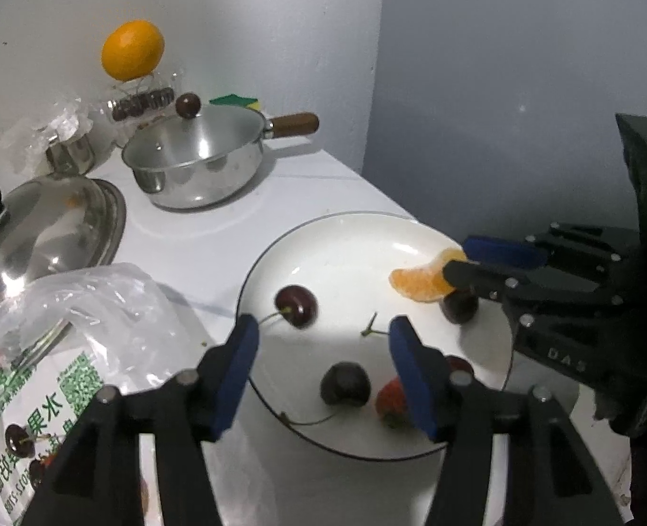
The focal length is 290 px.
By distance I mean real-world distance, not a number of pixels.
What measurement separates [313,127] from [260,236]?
0.527ft

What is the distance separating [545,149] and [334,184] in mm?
275

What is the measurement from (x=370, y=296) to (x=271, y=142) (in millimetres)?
290

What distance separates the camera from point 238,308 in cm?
16.9

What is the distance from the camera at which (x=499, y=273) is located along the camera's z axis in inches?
5.40

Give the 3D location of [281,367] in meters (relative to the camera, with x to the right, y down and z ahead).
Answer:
(-0.026, 0.064, 0.169)

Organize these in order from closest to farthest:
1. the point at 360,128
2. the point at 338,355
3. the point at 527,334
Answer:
the point at 527,334 → the point at 338,355 → the point at 360,128

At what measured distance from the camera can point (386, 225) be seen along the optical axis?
236 mm

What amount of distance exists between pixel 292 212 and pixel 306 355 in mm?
155

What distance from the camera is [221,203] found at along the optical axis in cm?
29.2

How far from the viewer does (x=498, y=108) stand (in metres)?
0.285

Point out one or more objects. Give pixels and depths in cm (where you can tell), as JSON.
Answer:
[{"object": "strawberry", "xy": [392, 401], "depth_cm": 13.7}, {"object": "dark cherry", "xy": [297, 306], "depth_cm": 18.0}, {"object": "plastic bag", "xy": [63, 346]}]

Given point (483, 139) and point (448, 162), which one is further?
point (448, 162)

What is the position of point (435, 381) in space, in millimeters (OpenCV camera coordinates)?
(32, 34, 74)

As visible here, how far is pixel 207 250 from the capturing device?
247 mm

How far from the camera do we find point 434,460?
141 millimetres

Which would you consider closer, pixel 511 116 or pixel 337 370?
pixel 337 370

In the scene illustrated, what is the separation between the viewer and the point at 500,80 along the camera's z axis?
0.261 m
